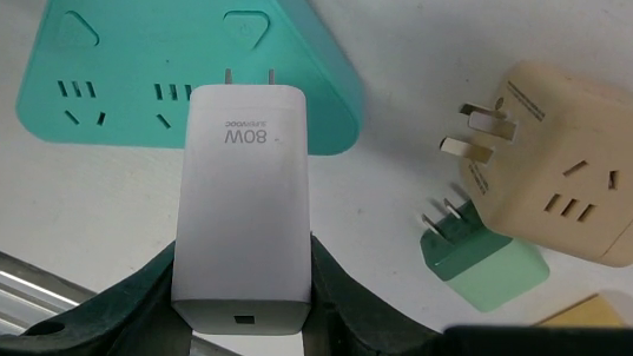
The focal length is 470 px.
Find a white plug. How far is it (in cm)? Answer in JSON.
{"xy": [241, 279], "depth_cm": 10.0}
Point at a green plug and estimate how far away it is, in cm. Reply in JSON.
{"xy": [489, 268], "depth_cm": 21.6}
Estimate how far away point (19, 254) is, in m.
0.292
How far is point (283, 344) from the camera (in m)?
0.298
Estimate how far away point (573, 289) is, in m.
0.247
